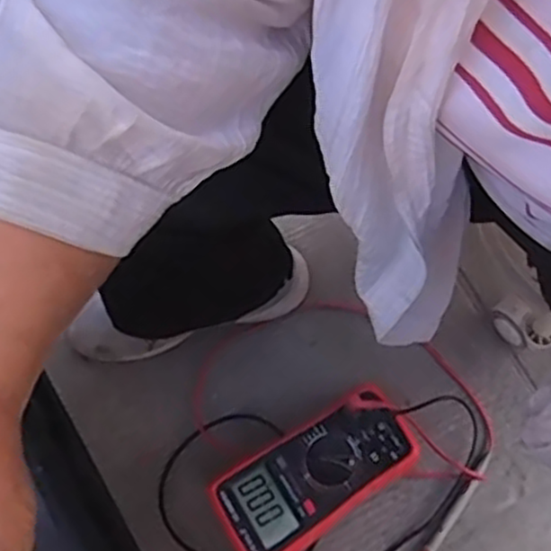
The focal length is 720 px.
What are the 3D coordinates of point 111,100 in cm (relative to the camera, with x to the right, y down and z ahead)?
(-5.9, -6.4, 26.0)

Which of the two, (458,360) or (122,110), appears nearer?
(122,110)

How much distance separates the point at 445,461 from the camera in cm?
74.8

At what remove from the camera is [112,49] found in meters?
0.278

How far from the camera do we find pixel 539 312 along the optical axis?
0.714 m

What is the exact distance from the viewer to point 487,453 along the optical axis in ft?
2.444

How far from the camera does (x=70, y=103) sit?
0.851 ft

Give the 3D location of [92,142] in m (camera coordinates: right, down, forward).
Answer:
(-0.067, -0.049, 0.267)

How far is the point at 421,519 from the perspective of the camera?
2.390 ft

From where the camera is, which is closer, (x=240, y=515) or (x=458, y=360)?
(x=240, y=515)

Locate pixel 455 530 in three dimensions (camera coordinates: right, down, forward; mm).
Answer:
(179, 251, 725)

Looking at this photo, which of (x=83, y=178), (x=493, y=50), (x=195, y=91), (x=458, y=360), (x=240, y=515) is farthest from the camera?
(x=458, y=360)

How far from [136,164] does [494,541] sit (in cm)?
59.8

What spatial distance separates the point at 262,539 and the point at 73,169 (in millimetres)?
503

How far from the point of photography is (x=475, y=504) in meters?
0.735

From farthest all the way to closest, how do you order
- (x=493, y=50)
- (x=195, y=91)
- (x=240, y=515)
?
(x=240, y=515)
(x=195, y=91)
(x=493, y=50)

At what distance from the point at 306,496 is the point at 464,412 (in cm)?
19.4

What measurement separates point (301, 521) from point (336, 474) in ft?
0.174

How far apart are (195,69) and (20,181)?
0.084m

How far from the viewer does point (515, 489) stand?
0.736 meters

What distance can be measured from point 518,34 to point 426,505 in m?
0.586

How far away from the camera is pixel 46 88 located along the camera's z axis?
0.854 feet

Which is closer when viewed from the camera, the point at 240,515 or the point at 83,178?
the point at 83,178
